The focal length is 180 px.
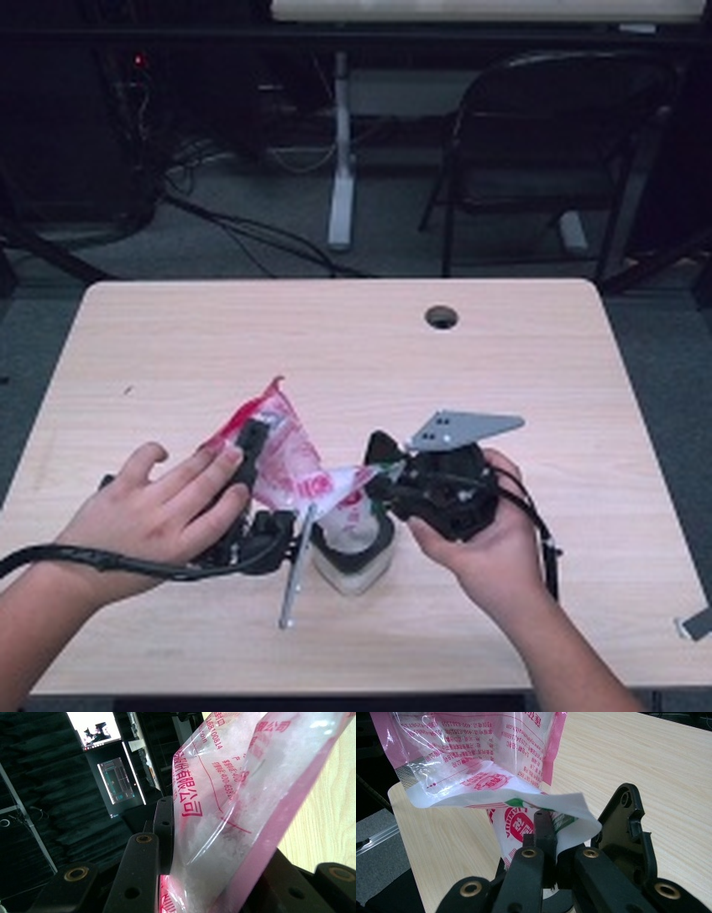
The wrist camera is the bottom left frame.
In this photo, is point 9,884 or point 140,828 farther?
point 9,884

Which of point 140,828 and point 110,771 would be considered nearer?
point 110,771

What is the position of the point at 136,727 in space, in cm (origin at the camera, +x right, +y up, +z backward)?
(-30.1, 62.0, -131.9)

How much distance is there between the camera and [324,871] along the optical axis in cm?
6.1

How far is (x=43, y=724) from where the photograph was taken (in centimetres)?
185.0

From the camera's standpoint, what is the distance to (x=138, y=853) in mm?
68

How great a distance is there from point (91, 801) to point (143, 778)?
2.427ft

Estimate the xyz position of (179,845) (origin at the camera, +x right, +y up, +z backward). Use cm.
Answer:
(0.1, -1.6, -8.6)

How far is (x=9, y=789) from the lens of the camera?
1.91 m

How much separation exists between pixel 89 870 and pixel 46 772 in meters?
2.39

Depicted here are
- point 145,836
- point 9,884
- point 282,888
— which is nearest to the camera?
point 282,888

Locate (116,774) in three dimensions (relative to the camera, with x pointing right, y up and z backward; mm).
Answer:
(-580, 361, -1713)

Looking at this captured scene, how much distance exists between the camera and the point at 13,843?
2.03m

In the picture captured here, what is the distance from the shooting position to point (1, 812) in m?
1.94

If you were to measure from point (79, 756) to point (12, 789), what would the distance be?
77.8cm

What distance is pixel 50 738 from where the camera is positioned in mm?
1886

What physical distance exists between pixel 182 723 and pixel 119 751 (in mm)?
622

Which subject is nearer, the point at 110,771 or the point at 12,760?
the point at 110,771

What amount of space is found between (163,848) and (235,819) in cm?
3.8

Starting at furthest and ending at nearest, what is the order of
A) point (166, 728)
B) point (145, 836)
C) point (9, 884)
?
1. point (9, 884)
2. point (166, 728)
3. point (145, 836)

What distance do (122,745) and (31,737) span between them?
40.63 inches

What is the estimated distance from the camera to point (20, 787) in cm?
194.3

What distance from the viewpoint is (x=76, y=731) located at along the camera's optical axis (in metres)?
1.57
